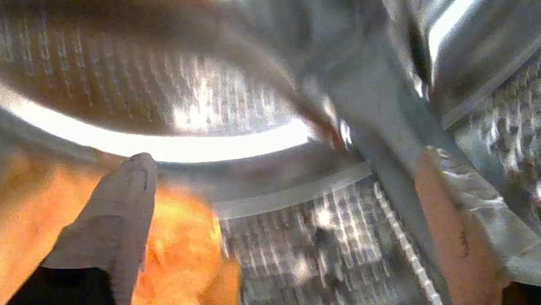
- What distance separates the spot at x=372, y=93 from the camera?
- 367 mm
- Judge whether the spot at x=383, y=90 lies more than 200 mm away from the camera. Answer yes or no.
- yes
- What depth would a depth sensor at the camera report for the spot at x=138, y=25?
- 343 mm
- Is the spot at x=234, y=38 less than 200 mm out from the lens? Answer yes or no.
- no
